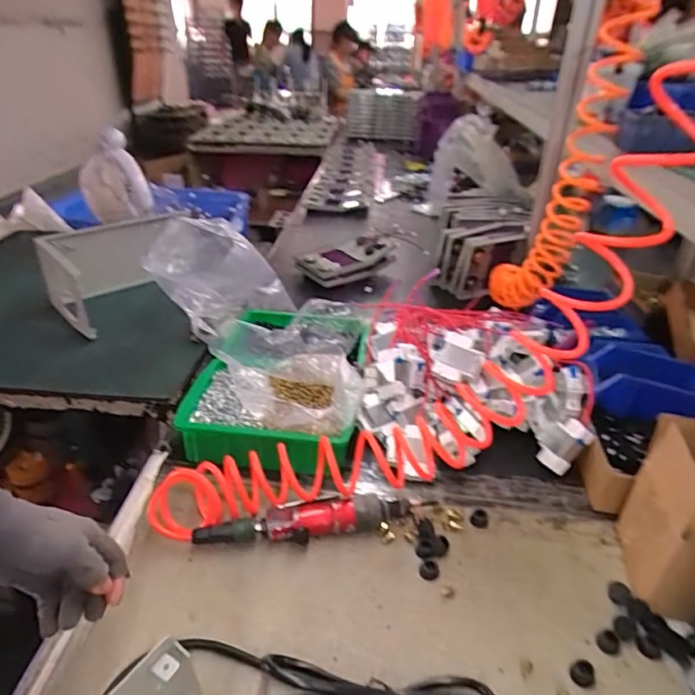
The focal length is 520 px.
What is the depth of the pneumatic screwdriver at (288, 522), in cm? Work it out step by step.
Edges: (191, 540), (412, 504)
True size parallel to the image plane ≈ 27.7 cm
Size in the image = sqrt((412 - 191)^2 + (540 - 504)^2) = 224 px
Distance from the camera = focal length * true size / size in the image = 520 * 27.7 / 224 = 64.3 cm
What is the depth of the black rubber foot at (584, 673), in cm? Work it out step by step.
Edges: (582, 659), (582, 688)
True size parallel to the image plane ≈ 2.9 cm
Size in the image = 688 - 659 = 29 px
Distance from the camera = focal length * true size / size in the image = 520 * 2.9 / 29 = 52.0 cm
